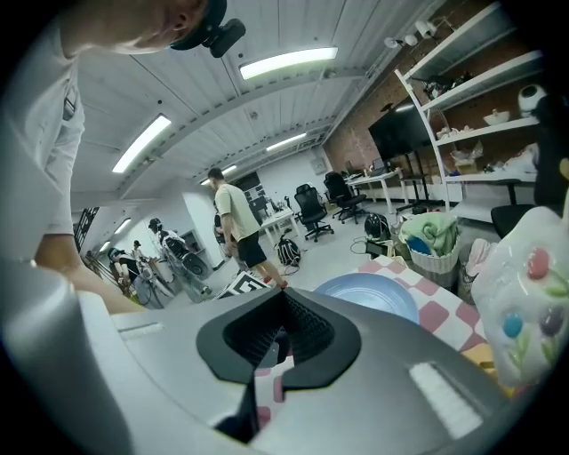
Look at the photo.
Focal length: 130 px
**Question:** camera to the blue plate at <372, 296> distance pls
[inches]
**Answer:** 12.4

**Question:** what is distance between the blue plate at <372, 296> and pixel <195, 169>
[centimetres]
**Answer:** 430.9

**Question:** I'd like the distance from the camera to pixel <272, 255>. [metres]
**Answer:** 2.721

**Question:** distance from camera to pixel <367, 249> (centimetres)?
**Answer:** 128.2

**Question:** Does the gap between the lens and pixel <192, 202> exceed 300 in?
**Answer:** No

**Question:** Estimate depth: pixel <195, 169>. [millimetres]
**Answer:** 3181

